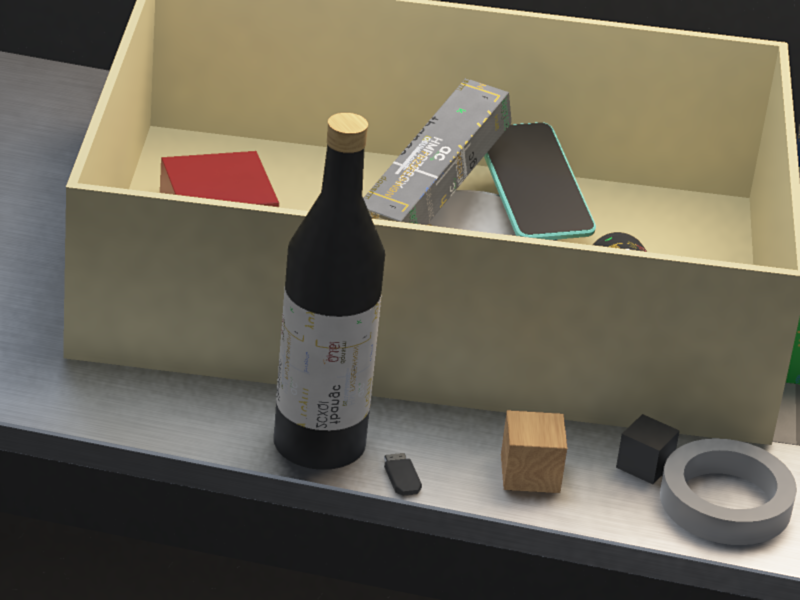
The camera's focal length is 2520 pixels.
[request] How far does the spot at pixel [17, 404] lie from the point of view of this shot in feet?
[reply] 6.8 ft.
[request] What's the depth of the cube near [533, 451] in this frame in feet?
[reply] 6.6 ft.
[request] Depth difference? the spot at pixel [90, 59] vs. the box near [441, 155]. In feet, please.
[reply] 1.8 ft.
[request] Depth estimate for the spot at pixel [284, 190], please. In feet, please.
[reply] 7.8 ft.
[request] Can you estimate how far the spot at pixel [305, 563] is from the box near [441, 155] in feet?
[reply] 3.3 ft.
[request] How far does the camera sit from the spot at pixel [398, 78] in feet?
[reply] 7.9 ft.
[request] closest to cam between the spot at pixel [305, 563] and the spot at pixel [482, 200]?
[reply] The spot at pixel [482, 200].
